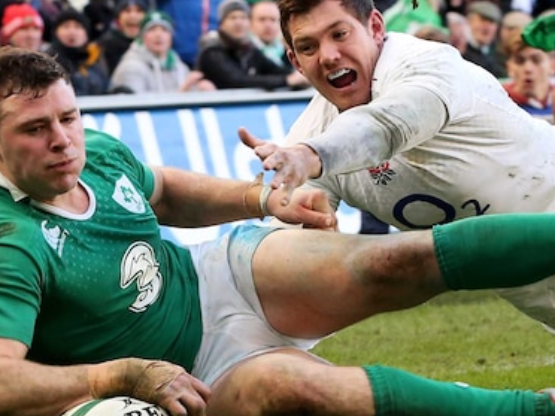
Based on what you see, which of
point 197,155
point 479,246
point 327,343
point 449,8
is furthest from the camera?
point 449,8

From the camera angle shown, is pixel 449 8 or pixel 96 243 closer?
pixel 96 243

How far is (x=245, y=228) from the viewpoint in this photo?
563 cm

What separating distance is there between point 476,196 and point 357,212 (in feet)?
24.1

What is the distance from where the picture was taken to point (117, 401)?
4977mm

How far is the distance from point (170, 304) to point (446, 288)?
31.2 inches

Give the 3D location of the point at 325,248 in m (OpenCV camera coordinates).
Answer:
(0.13, 0.11, 5.23)

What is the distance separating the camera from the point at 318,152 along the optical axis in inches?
189

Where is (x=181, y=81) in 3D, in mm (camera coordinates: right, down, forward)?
(-711, -939, 14222)

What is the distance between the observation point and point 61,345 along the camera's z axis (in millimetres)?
5170

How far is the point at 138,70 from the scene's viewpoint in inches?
545

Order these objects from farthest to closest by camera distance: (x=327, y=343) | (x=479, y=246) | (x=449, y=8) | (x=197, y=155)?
(x=449, y=8)
(x=197, y=155)
(x=327, y=343)
(x=479, y=246)

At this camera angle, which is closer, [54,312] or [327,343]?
[54,312]

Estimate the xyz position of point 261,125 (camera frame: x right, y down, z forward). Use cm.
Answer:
(-11, -56, 1321)

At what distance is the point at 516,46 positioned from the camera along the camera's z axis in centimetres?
1159

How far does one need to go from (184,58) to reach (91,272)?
975cm

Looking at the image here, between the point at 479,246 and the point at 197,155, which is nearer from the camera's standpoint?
the point at 479,246

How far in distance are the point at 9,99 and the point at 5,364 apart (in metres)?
0.70

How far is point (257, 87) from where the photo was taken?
14.1m

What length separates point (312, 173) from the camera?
4758mm

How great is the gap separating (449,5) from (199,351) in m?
10.8

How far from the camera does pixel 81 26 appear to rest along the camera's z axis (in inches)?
545

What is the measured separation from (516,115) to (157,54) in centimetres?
867
